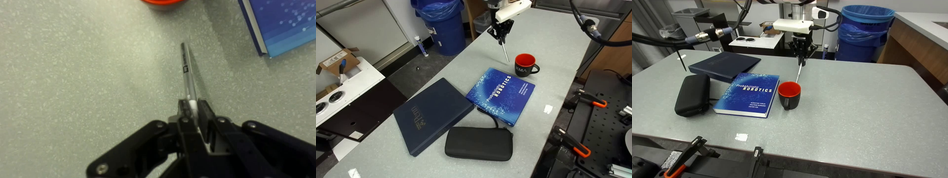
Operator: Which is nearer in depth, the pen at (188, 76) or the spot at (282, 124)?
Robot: The pen at (188, 76)
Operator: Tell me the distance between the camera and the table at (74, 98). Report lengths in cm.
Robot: 29.3cm
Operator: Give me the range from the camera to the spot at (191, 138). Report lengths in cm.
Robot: 9.9cm
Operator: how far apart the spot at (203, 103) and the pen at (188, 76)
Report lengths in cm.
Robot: 4.6cm
